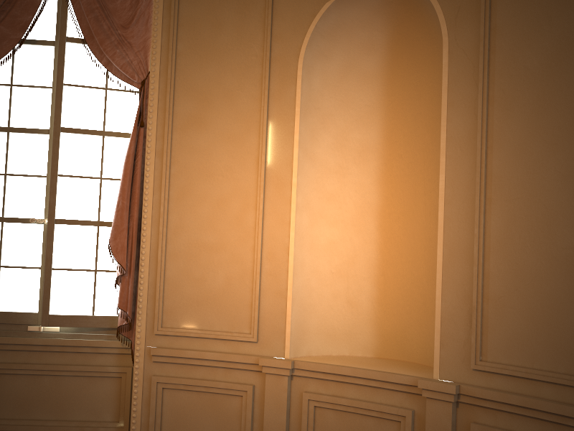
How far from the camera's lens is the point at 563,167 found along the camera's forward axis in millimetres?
2920

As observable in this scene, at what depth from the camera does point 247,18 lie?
162 inches

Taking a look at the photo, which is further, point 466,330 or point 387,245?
point 387,245

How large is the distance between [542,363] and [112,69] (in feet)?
10.5

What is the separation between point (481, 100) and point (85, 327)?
9.47 feet

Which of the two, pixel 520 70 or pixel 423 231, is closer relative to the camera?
pixel 520 70

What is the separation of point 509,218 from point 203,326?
198 cm

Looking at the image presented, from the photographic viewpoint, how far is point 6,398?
4.28 metres

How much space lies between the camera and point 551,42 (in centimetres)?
302

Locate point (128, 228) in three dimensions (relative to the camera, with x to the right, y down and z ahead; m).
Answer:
(-1.03, 0.08, 4.13)

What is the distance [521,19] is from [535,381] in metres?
1.74

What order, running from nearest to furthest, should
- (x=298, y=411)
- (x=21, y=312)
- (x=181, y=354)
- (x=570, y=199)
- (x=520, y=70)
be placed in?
(x=570, y=199) → (x=520, y=70) → (x=298, y=411) → (x=181, y=354) → (x=21, y=312)

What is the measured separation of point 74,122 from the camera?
14.3 ft

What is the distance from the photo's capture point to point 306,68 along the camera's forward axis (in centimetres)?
398

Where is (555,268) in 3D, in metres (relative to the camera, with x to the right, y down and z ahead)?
(1.23, 0.24, 2.90)

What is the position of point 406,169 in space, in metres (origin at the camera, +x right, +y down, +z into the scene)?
(0.75, -0.29, 4.02)

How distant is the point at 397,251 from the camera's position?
4003mm

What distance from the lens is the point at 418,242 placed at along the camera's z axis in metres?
3.90

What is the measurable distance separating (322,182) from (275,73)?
74cm

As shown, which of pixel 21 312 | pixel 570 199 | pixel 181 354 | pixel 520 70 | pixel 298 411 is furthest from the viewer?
pixel 21 312

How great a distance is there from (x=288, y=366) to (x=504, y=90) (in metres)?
1.93

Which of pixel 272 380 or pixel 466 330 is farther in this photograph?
pixel 272 380

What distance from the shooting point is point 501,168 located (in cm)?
316
